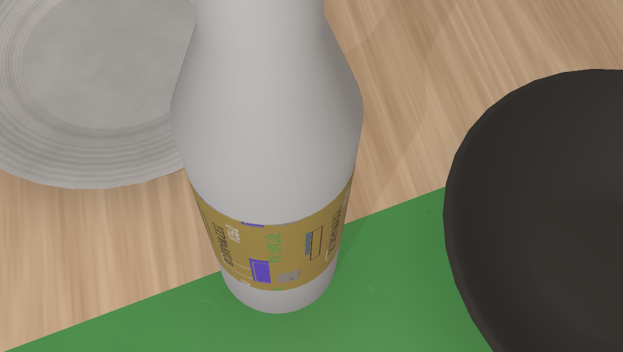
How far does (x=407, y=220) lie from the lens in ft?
1.05

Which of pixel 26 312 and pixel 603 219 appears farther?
pixel 603 219

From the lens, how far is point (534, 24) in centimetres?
38.4

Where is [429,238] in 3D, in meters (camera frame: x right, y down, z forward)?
(0.062, 0.033, 0.316)

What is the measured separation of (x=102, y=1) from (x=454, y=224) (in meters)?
0.26

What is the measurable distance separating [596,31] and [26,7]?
35.8 centimetres

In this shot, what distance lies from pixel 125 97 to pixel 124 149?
39mm

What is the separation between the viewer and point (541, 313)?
11.59 inches

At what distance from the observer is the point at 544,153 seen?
0.33 metres

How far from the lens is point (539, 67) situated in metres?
0.37

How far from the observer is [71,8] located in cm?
37.6

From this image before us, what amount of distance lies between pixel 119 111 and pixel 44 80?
0.05m

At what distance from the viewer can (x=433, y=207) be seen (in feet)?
1.06

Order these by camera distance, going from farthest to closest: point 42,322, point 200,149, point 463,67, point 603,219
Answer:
point 463,67 > point 603,219 > point 42,322 > point 200,149

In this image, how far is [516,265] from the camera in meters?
0.30

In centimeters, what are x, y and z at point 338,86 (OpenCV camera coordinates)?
(0.7, -2.4, 16.3)

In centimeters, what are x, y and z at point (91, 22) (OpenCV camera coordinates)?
(-13.6, -9.5, 37.1)

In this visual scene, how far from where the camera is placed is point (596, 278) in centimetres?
30.4

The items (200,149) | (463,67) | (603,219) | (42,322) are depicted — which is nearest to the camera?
(200,149)

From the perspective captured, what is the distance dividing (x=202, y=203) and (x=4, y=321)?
156mm

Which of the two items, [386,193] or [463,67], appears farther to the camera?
[463,67]

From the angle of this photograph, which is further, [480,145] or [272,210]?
[480,145]

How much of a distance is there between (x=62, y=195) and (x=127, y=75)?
0.08m
